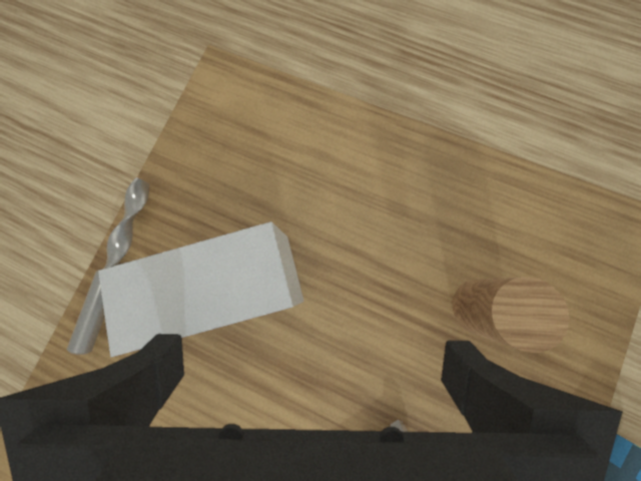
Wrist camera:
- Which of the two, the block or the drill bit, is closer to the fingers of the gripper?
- the block
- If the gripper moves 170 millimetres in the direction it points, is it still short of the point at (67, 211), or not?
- no
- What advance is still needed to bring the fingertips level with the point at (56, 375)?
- 45 millimetres
